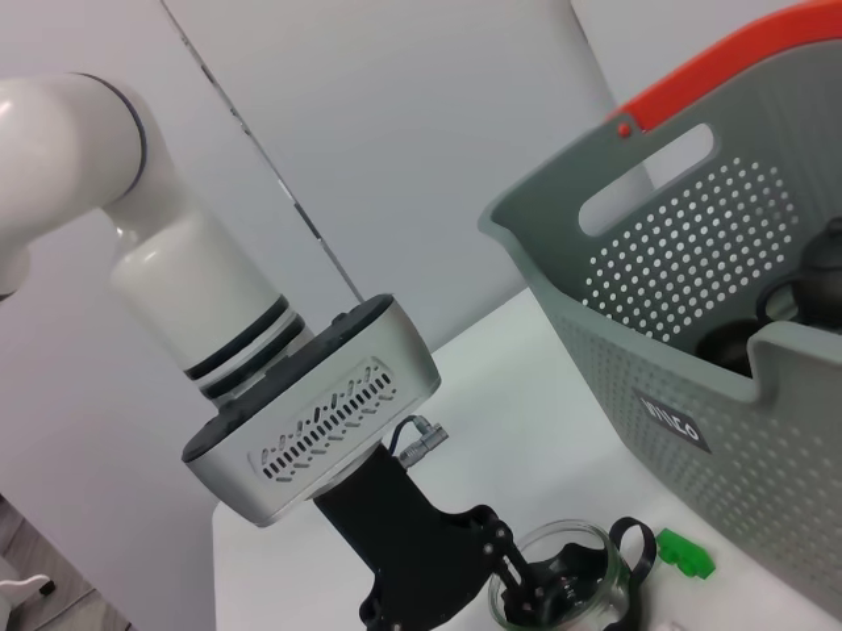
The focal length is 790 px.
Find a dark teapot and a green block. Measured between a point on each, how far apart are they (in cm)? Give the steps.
Dark teapot: pixel (817, 281), depth ≈ 52.9 cm
Green block: pixel (676, 551), depth ≈ 43.5 cm
Gap in the image plane ≈ 19.3 cm
Depth gap = 52.9 − 43.5 = 9.4 cm
Straight-line distance = √(gap in the image plane² + depth gap²) = √(19.3² + 9.4²) = 21.5 cm
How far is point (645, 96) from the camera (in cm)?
52.9
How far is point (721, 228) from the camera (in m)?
0.555
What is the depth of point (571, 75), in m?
0.818
